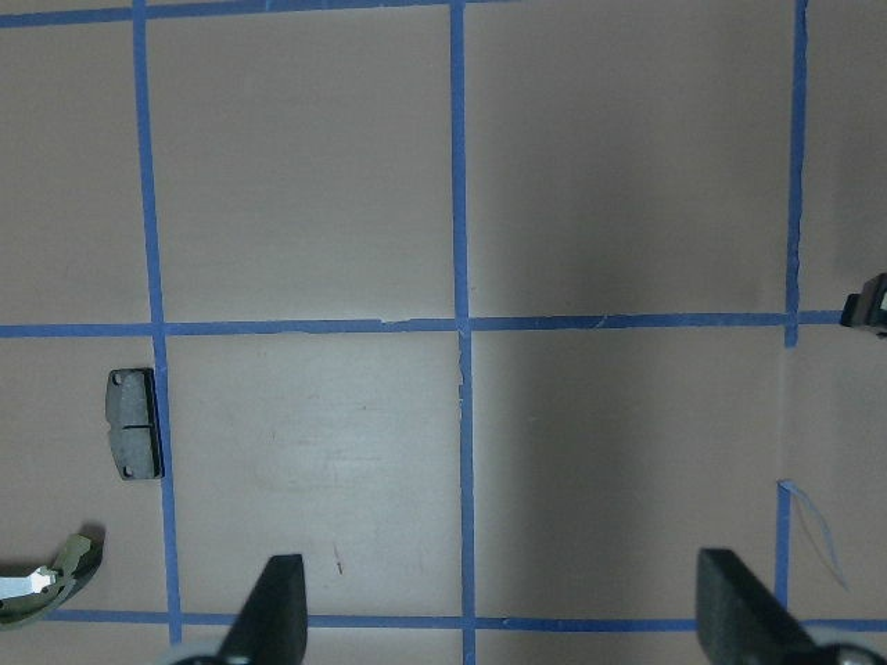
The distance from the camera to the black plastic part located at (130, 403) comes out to 503mm.
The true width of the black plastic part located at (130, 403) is 37mm.
